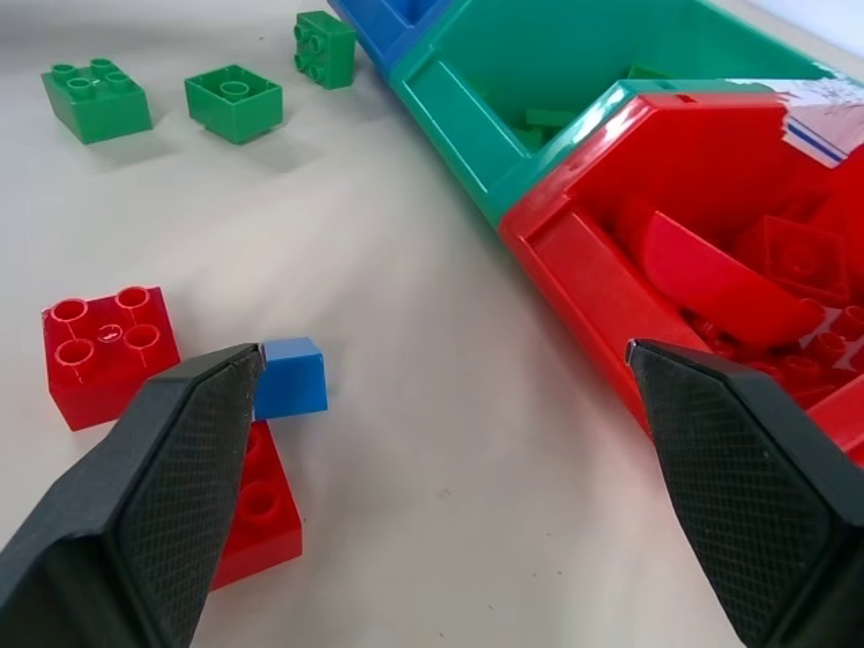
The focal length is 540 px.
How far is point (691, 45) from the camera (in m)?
0.287
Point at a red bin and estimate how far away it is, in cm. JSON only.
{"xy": [594, 257], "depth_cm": 18.0}
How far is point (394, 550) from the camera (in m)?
0.140
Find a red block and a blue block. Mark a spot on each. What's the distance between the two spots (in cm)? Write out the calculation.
Red block: at (108, 348), depth ≈ 14.4 cm
Blue block: at (290, 375), depth ≈ 14.3 cm
Gap in the image plane ≈ 5.1 cm
Depth gap = 14.4 − 14.3 = 0.1 cm
Distance = √(gap in the image plane² + depth gap²) = √(5.1² + 0.1²) = 5.1 cm
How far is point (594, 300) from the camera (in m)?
0.179
